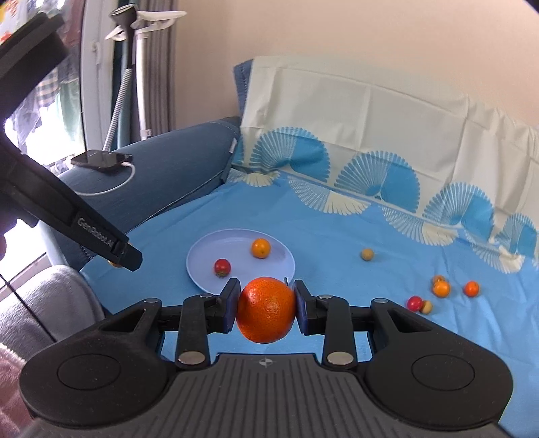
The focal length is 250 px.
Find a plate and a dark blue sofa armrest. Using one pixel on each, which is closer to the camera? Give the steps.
Plate: at (231, 245), depth ≈ 50.8 cm
Dark blue sofa armrest: at (182, 164), depth ≈ 59.6 cm
Compare the depths: 50.8 < 59.6
Closer: plate
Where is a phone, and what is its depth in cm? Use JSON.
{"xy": [100, 160], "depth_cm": 43.4}
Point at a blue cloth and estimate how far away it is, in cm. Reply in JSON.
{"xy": [326, 244], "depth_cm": 55.0}
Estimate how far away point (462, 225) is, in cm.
61.4
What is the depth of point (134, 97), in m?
0.800
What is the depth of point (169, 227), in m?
0.523
